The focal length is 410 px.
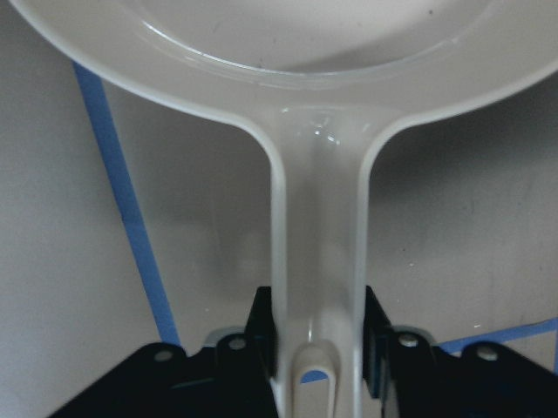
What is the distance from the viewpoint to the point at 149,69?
0.485 feet

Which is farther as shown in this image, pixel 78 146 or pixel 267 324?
pixel 78 146

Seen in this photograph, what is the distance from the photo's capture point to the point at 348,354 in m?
0.14

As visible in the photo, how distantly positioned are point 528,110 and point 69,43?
20.7 cm

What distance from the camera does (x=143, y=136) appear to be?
0.630 ft

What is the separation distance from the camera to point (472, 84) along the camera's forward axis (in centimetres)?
14.1

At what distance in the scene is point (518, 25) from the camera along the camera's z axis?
15.4 centimetres

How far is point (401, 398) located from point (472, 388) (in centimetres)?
3.2

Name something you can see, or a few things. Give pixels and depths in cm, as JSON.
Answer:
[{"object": "dustpan handle", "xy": [316, 261], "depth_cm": 15.7}]

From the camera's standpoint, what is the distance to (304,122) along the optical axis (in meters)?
0.15

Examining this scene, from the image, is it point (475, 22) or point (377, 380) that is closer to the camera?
point (377, 380)

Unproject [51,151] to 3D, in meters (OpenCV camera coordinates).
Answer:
(-0.110, -0.026, 0.190)

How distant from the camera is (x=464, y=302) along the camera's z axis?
244 mm

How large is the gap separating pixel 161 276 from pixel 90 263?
0.04 metres

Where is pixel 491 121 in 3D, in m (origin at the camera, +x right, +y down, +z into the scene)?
(0.104, -0.044, 0.207)

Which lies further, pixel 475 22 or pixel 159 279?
pixel 159 279

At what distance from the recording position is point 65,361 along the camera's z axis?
0.756ft
